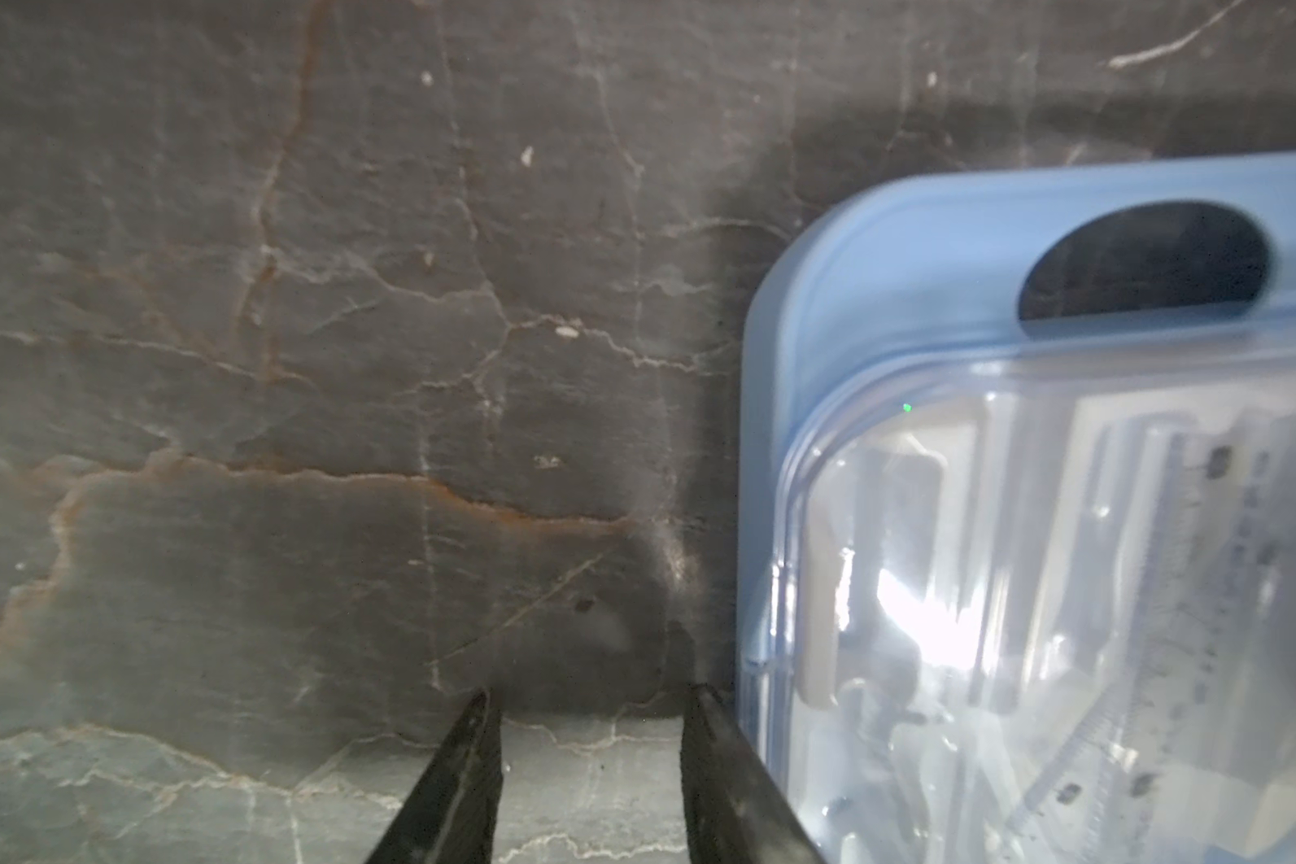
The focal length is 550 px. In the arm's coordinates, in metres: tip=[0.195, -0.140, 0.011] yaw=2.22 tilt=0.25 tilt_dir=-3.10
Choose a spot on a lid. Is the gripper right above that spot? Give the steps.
Lid: at (1057, 525)
Spot straight below the gripper: (588, 717)
Gap right in the picture ≈ 0.066 m
Gap up in the picture ≈ 0.039 m
Picture right, in the arm's axes = (cos(yaw), sin(yaw)) = (cos(2.22), sin(2.22)) = (-0.605, 0.797)
Picture up, in the arm's axes = (-sin(yaw), cos(yaw)) = (-0.797, -0.605)
Move = gap right × picture right + gap up × picture up = 0.066 × (-0.605, 0.797) + 0.039 × (-0.797, -0.605) = (-0.071, 0.029) m
New position = tip + move = (0.195, -0.140) + (-0.071, 0.029) = (0.124, -0.111) m
Length of the move = √((-0.071)² + 0.029²) = 0.077 m
Lined up (within 0.02 m)? 0.077 ≥ 0.02, so no
